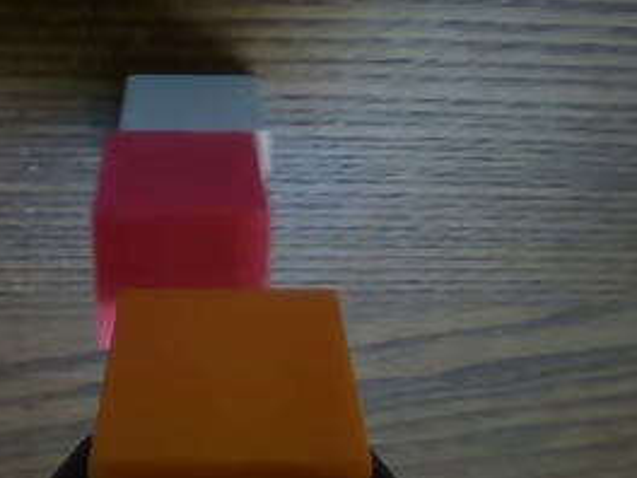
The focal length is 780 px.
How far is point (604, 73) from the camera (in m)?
0.158
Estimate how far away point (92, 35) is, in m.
0.150
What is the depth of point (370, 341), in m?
0.190
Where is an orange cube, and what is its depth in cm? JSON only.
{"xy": [228, 474], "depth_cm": 7.1}
